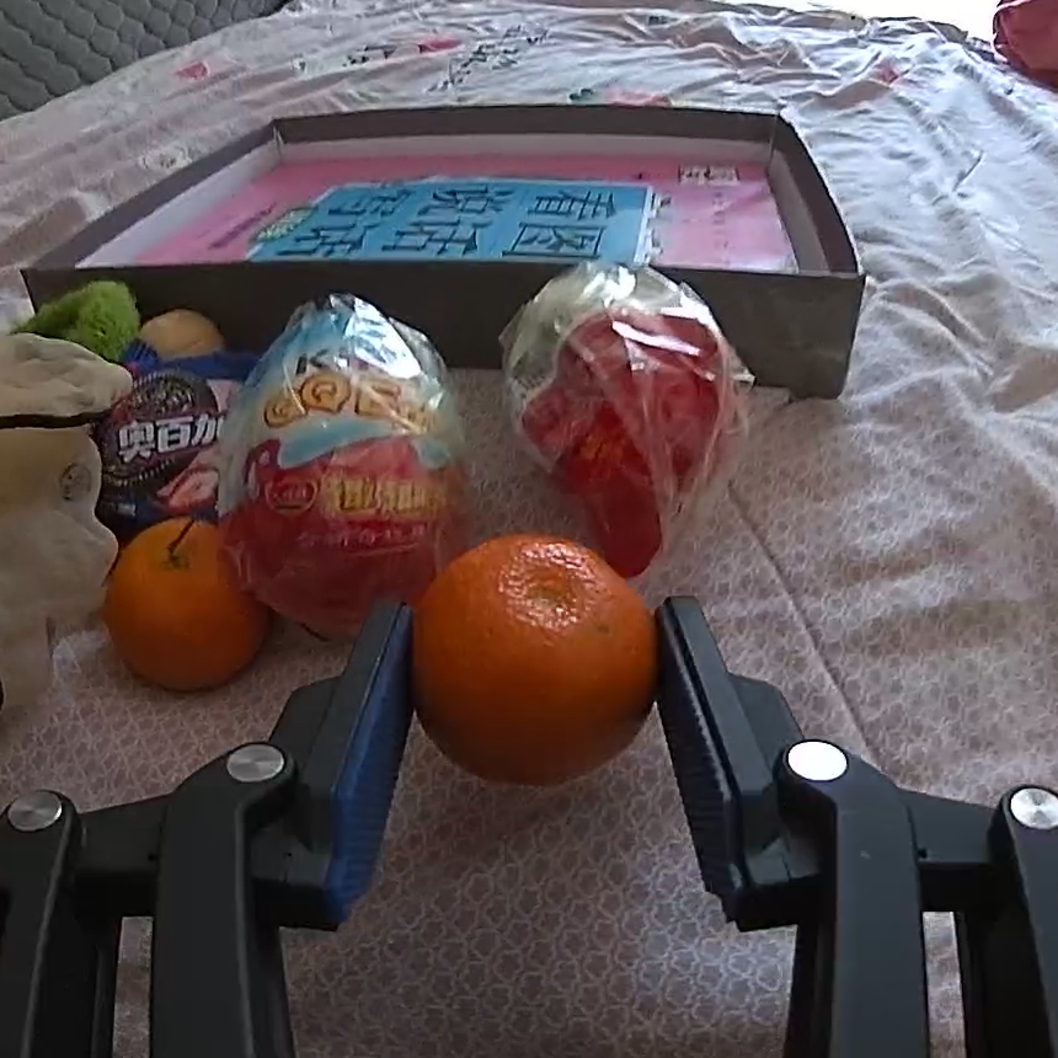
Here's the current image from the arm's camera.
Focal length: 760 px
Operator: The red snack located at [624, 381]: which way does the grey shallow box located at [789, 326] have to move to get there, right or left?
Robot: Left.
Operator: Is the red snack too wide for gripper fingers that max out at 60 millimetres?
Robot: No.
